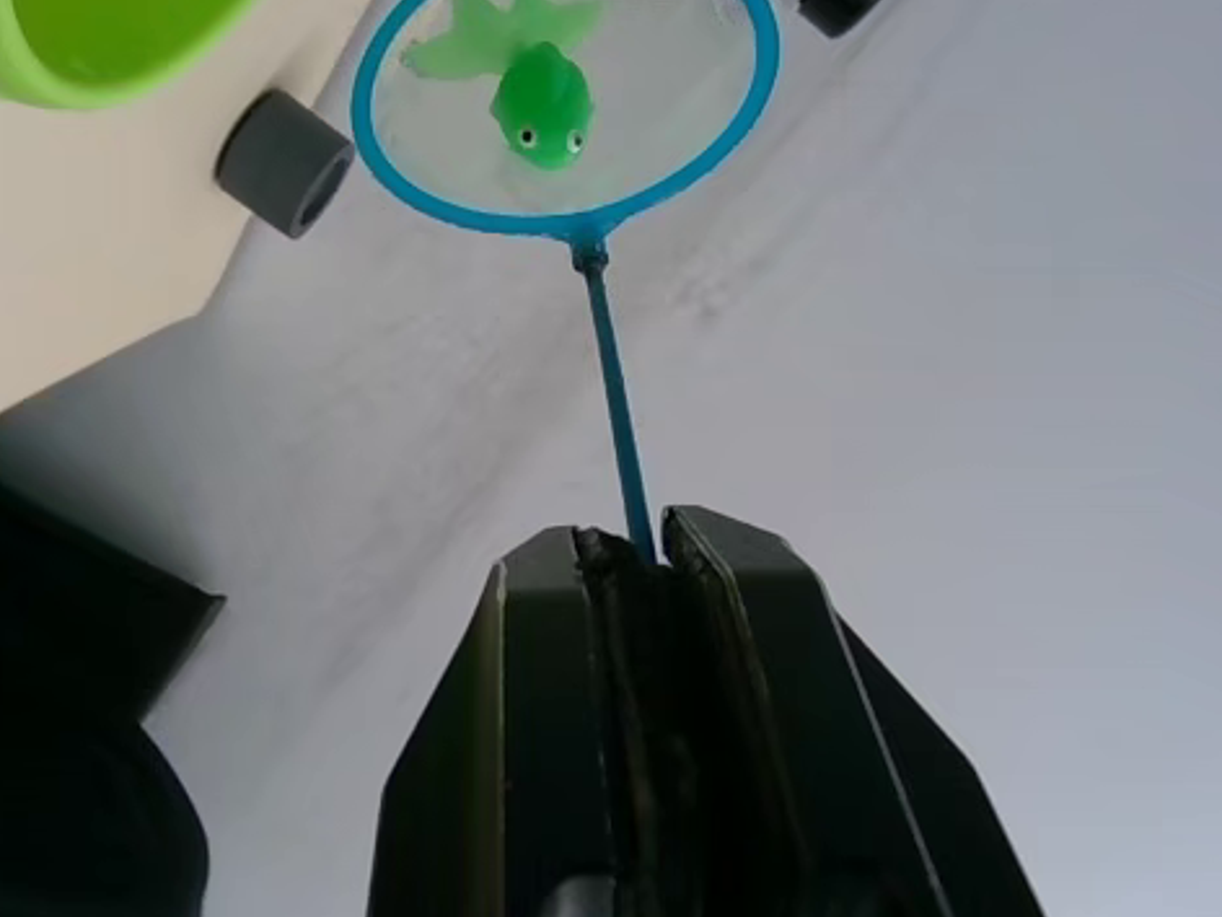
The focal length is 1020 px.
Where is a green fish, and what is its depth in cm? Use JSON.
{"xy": [526, 42], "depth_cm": 17.6}
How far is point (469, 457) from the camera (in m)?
0.795
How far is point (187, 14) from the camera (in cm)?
19.5
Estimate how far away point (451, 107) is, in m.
0.180
